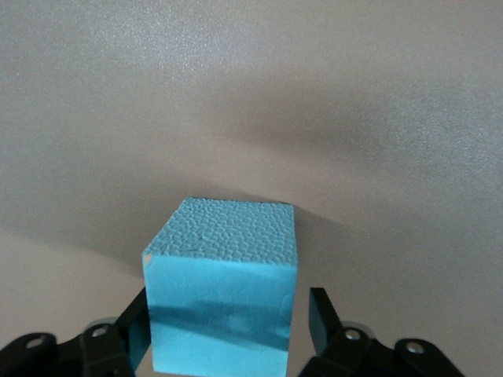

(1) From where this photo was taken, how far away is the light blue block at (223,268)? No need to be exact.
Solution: 11 cm.
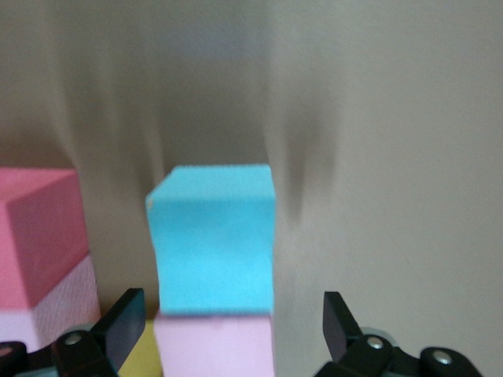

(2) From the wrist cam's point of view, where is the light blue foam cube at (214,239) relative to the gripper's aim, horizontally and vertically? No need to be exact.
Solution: 1 cm left, then 4 cm up.
